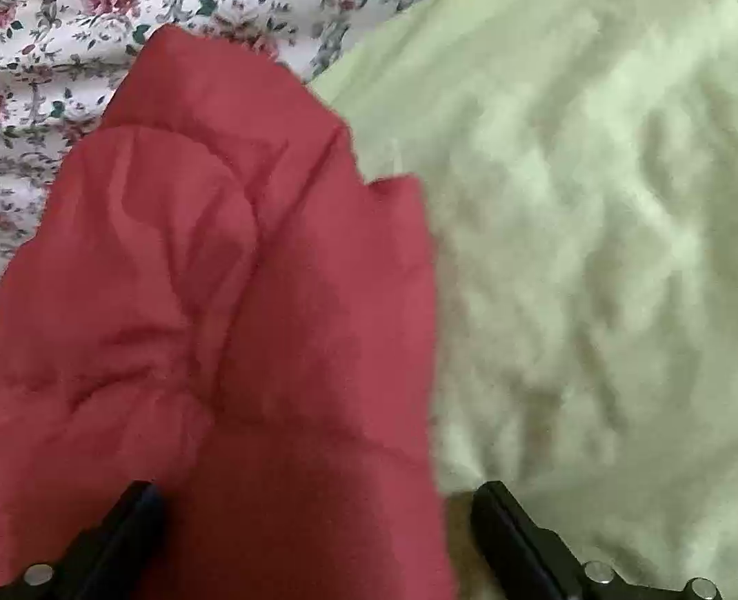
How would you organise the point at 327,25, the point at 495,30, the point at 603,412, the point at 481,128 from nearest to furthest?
the point at 603,412 < the point at 481,128 < the point at 495,30 < the point at 327,25

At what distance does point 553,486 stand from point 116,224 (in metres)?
0.148

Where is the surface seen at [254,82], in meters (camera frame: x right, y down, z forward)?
(-0.038, -0.081, 0.137)

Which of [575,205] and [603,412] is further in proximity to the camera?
[575,205]

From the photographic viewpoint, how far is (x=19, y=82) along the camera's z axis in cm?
21.7

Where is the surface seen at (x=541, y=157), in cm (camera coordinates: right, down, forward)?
(6.3, -5.3, 13.9)

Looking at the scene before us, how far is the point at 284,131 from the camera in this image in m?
0.132

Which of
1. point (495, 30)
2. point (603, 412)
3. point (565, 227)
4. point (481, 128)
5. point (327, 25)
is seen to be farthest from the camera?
point (327, 25)

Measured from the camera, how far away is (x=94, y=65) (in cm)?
22.9

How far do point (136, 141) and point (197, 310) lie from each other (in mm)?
70

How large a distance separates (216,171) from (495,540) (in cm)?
13.0

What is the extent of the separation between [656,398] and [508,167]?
9.5cm

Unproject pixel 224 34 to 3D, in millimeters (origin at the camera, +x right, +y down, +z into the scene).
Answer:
(-90, -188, 240)

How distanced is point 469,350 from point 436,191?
68 millimetres

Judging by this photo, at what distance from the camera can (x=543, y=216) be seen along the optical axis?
0.428ft

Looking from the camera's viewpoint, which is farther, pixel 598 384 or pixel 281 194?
pixel 281 194

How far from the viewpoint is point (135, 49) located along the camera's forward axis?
0.229m

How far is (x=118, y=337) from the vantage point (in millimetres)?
113

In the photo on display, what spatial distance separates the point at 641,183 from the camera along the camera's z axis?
0.113m

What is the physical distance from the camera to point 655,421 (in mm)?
84

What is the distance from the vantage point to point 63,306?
0.113 m

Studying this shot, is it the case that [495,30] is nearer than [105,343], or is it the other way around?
[105,343]

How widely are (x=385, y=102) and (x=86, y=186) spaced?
0.154 m
